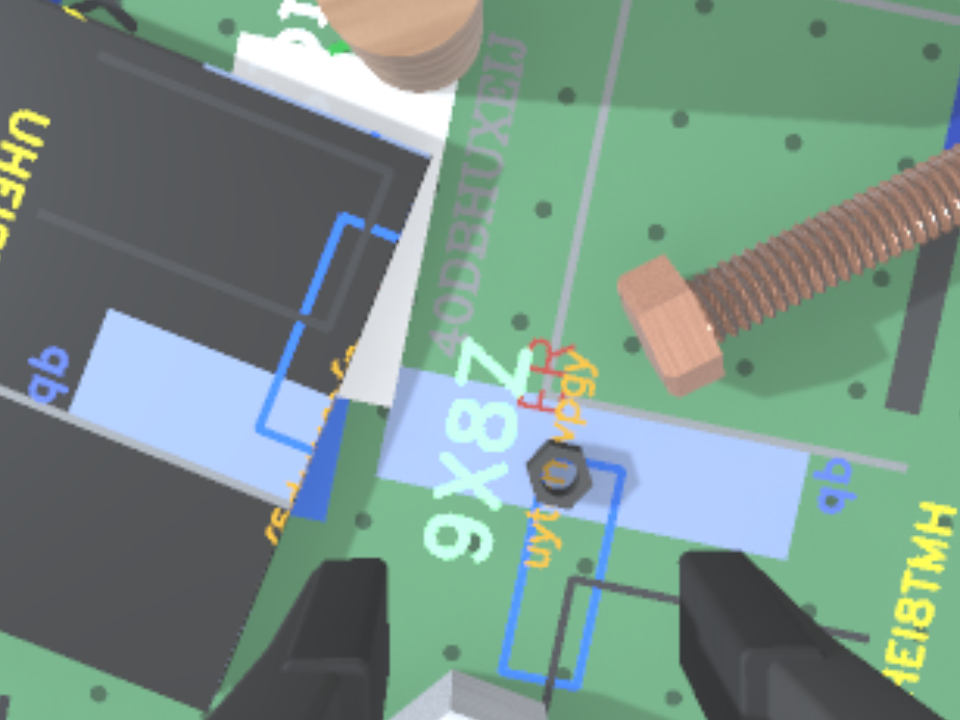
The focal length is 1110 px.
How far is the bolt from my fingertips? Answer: Distance is 110 mm.
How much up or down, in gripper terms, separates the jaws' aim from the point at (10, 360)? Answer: That's 24 mm up, gripper frame.
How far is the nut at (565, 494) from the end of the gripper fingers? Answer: approx 86 mm
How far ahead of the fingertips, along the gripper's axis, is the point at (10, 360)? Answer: 83 mm.
